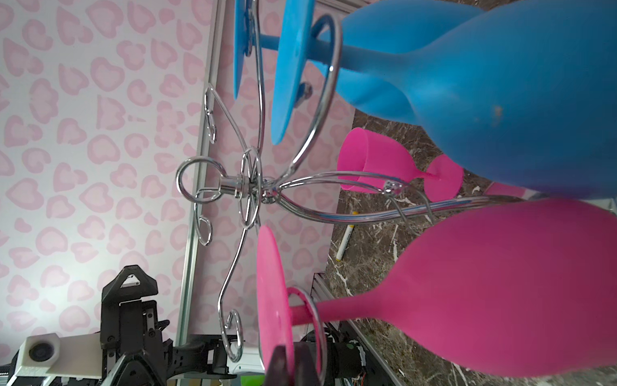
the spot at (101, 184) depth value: 66 cm.
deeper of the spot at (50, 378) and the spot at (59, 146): The spot at (59, 146).
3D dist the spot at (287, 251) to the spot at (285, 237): 4 cm.
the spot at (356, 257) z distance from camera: 65 cm.
